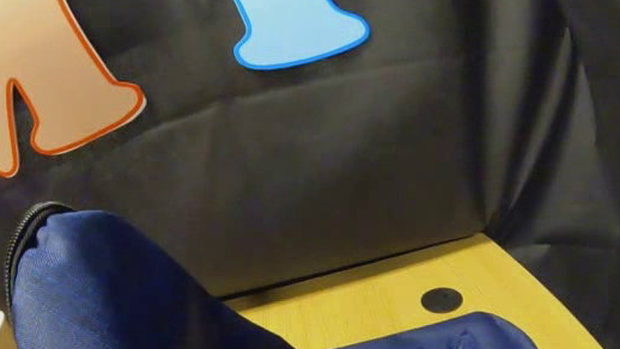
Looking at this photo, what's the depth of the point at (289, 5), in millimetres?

approximately 414 mm

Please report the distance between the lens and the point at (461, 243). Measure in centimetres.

approximately 56.2 cm

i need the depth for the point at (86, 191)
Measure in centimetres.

approximately 40.6 cm

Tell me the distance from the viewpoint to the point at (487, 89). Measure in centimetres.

approximately 49.5 cm

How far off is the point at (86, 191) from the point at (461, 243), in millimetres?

approximately 535 mm

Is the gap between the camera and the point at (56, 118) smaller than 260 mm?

no

